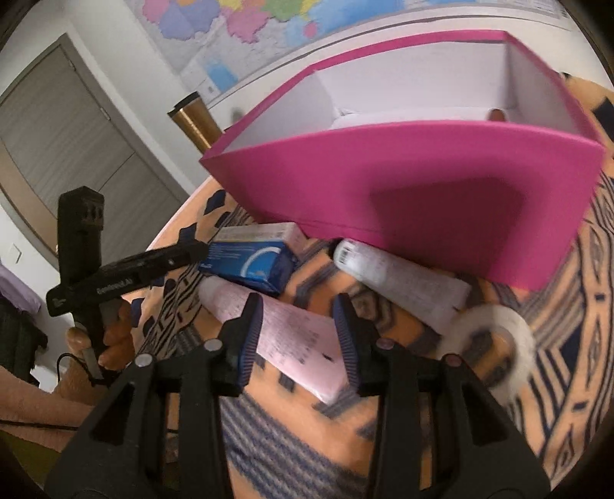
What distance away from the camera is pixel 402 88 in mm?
245

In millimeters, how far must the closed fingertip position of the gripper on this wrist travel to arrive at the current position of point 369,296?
53

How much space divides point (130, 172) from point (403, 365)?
1501mm

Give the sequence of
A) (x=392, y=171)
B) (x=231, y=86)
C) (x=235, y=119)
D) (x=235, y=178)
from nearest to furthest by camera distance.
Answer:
(x=392, y=171) → (x=235, y=178) → (x=231, y=86) → (x=235, y=119)

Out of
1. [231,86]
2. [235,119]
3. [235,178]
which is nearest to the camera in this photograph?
[235,178]

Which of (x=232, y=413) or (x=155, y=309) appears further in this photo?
(x=155, y=309)

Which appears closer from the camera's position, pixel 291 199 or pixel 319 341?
pixel 319 341

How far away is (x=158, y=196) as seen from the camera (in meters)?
1.24

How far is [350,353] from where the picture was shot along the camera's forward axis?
0.262 feet

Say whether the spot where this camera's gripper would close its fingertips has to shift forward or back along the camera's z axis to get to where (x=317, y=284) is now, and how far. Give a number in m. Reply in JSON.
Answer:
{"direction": "forward", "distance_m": 0.052}

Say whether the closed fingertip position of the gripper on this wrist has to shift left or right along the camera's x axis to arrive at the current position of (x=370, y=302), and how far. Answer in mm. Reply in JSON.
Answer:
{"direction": "right", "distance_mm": 48}

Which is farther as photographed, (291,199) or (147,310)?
(147,310)

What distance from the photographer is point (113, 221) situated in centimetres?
105.8

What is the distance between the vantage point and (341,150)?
10.3 cm

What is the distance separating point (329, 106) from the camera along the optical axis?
331 millimetres

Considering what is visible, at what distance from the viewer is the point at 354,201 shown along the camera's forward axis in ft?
0.43

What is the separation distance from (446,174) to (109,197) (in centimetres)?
149.6

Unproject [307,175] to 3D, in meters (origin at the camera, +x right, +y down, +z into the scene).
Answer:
(0.006, -0.039, 0.135)

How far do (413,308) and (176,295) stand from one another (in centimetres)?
26.9

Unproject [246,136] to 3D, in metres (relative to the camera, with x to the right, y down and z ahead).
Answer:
(-0.059, -0.120, 0.248)

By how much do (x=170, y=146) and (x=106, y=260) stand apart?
0.77 meters

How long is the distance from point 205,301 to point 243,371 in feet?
0.45

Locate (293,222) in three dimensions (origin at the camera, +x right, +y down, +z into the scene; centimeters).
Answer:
(-0.4, -1.7, 21.0)

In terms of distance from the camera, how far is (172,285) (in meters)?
0.29

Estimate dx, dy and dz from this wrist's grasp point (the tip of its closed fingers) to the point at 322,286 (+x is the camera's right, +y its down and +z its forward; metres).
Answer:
(0.018, -0.001, 0.049)

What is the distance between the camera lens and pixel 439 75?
195 millimetres

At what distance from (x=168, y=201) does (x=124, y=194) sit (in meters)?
0.29
